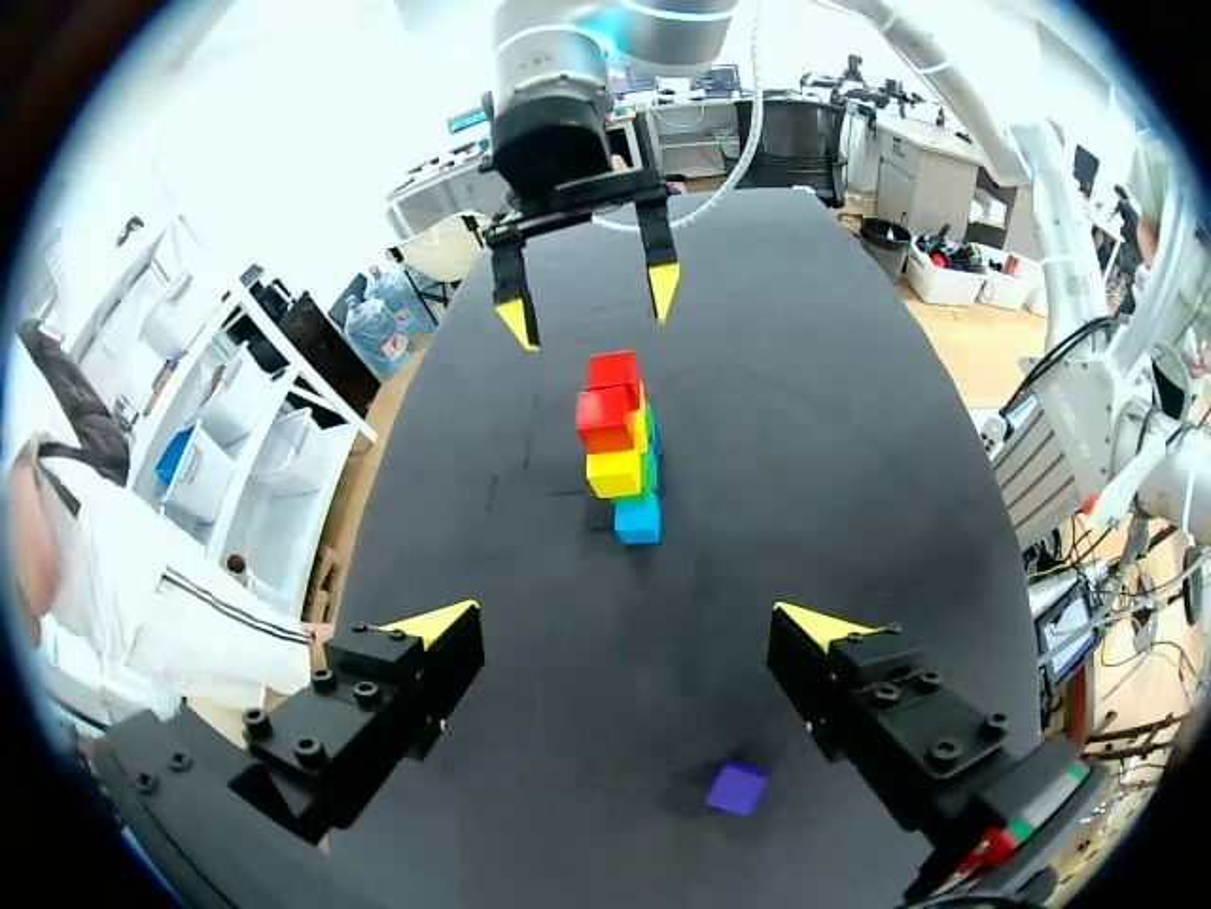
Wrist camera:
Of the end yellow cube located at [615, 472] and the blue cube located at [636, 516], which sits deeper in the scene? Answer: blue cube
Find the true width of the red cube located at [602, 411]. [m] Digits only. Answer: 0.033
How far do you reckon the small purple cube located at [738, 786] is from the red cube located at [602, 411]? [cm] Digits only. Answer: 25.3
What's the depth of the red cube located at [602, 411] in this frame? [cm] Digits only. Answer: 24.0
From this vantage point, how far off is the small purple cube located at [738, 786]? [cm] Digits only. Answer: 17.8
